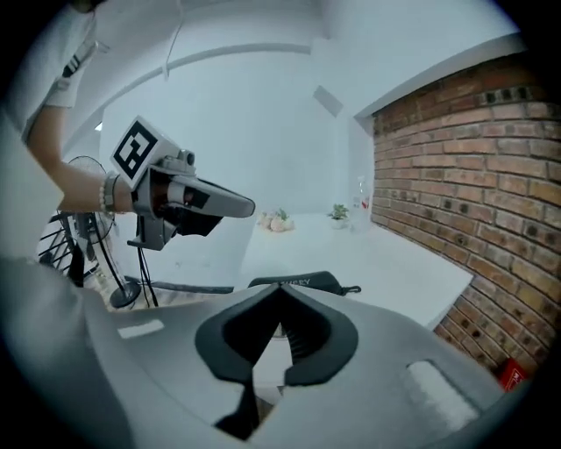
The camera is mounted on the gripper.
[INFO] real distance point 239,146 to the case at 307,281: 91 cm
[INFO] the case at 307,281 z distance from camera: 19 cm
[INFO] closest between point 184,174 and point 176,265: point 184,174
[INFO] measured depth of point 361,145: 71 cm
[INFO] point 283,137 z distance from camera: 81 cm
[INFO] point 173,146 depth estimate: 13 cm
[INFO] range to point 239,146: 80 cm
